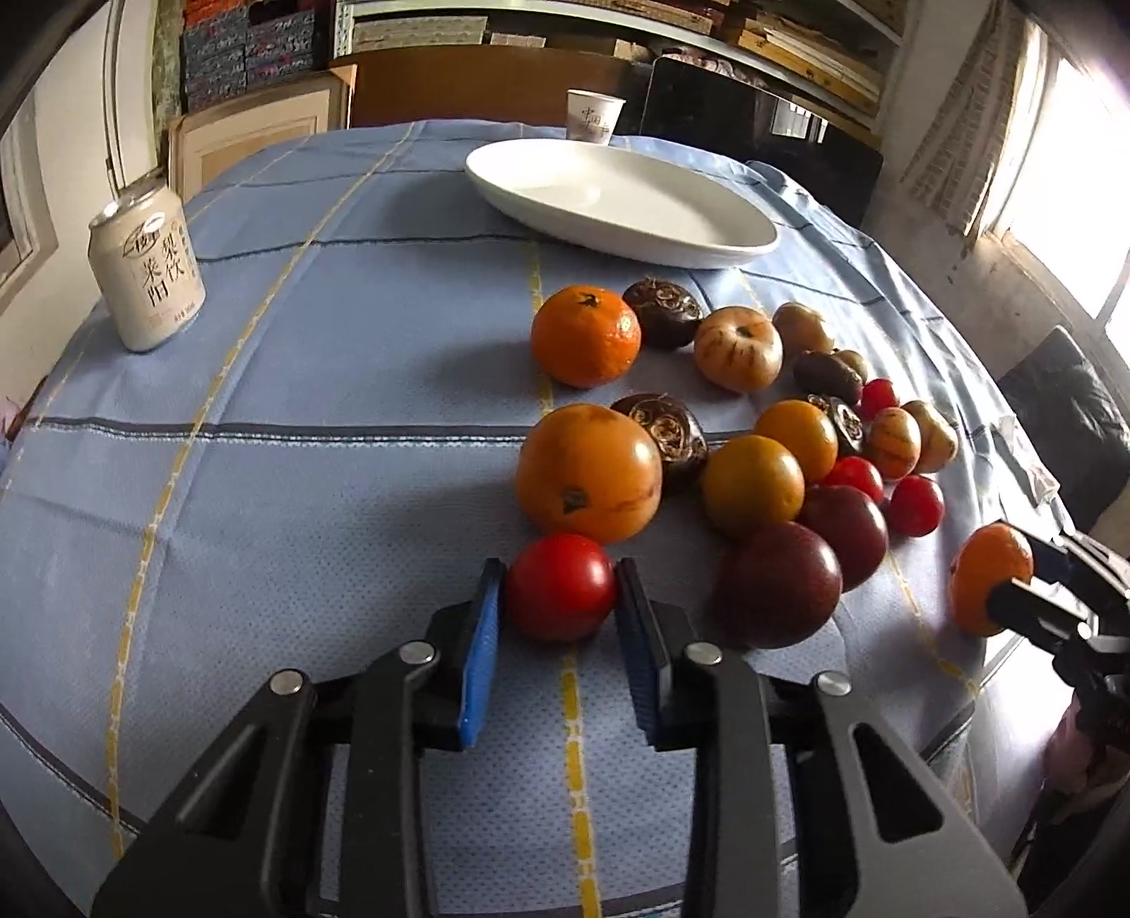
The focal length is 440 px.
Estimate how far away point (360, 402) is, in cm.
16.4
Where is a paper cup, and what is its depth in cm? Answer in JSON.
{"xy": [594, 113], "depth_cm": 39.7}
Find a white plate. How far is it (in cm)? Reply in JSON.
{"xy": [606, 199], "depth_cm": 32.4}
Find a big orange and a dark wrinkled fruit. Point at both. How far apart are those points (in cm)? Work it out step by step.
Big orange: at (586, 332), depth ≈ 16.1 cm
Dark wrinkled fruit: at (676, 431), depth ≈ 15.2 cm
Gap across the image ≈ 5.0 cm
Depth gap = 16.1 - 15.2 = 0.9 cm
Straight-line distance = sqrt(gap across the image^2 + depth gap^2) = sqrt(5.0^2 + 0.9^2) = 5.1 cm
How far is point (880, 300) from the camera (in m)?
0.32
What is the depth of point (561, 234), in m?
0.23
